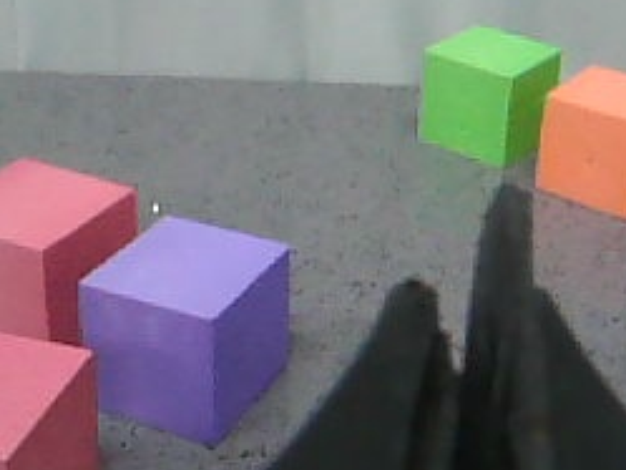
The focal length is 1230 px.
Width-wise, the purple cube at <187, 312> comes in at 91 mm.
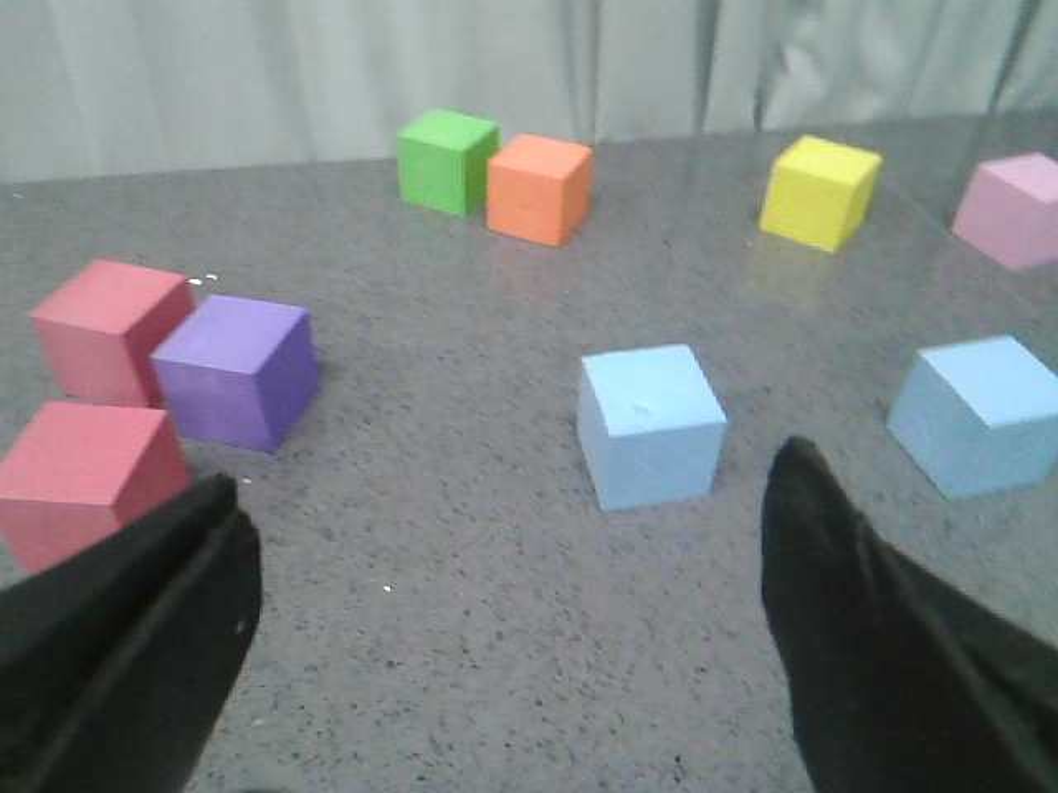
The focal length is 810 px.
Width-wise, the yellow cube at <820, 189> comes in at 76 mm.
